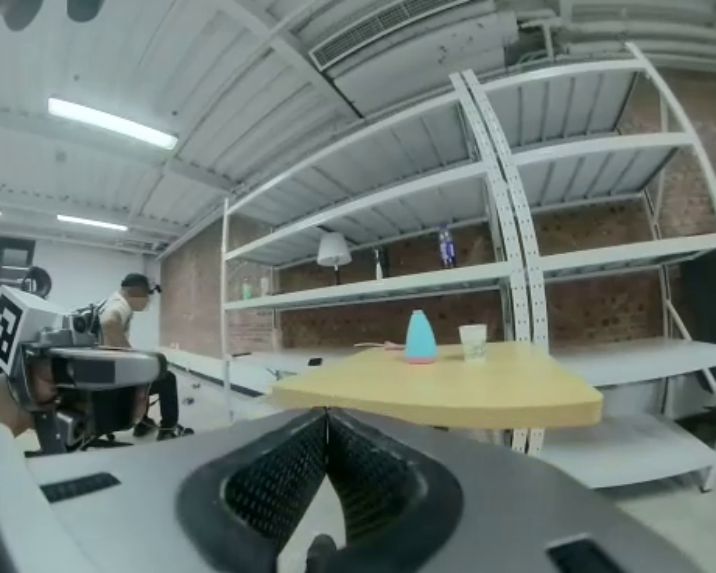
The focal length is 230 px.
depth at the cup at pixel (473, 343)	0.58 m.
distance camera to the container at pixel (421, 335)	0.61 m.
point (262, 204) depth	1.78 m.
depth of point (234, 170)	2.65 m.
